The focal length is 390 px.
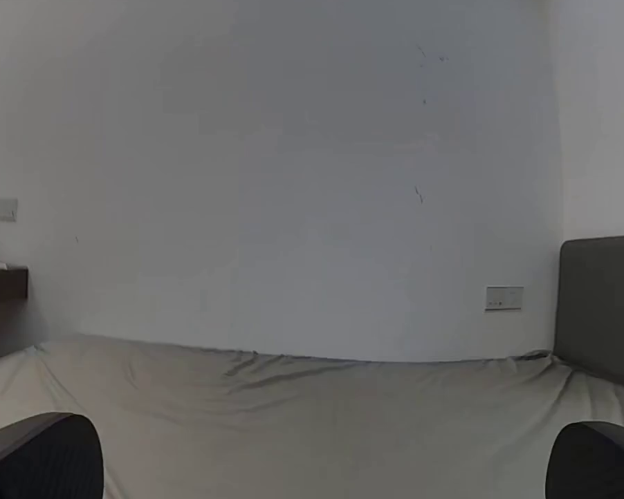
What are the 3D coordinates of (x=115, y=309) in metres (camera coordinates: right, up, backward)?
(-0.797, -0.253, -1.467)

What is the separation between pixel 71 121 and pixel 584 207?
7.340ft

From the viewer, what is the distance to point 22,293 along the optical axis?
141.4 centimetres

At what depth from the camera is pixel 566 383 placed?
3.646 feet

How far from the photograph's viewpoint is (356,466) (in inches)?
27.65

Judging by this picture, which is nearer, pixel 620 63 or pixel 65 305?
pixel 620 63

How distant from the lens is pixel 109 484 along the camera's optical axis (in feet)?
1.760

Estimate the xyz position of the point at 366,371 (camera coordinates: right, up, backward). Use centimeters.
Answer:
(19.2, -43.5, -134.9)

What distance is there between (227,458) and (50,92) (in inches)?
67.98

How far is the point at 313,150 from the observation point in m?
1.506

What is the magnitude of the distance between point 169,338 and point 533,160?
1.697 metres

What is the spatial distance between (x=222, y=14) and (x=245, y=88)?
1.329 ft

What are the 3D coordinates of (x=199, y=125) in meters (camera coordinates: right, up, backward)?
(-0.457, 0.496, -1.496)

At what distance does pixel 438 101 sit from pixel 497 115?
0.278 metres

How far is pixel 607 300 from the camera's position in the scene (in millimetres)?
1152

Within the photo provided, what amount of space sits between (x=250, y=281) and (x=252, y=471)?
2.892 feet

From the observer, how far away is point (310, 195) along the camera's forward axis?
150.2 centimetres

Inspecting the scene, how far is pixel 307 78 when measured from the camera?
1513mm

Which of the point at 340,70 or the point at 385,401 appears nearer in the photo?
the point at 385,401

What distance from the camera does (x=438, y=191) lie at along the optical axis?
1513 mm
